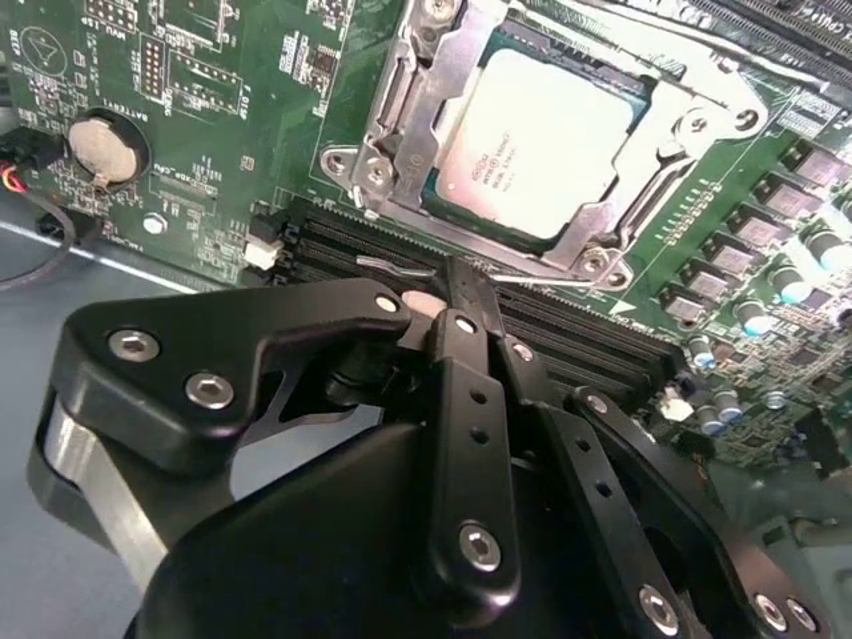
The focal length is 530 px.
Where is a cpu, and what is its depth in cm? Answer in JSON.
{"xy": [546, 141], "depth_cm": 13.6}
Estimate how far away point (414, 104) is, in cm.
13.6
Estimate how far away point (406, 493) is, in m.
0.077
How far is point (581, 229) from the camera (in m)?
0.152
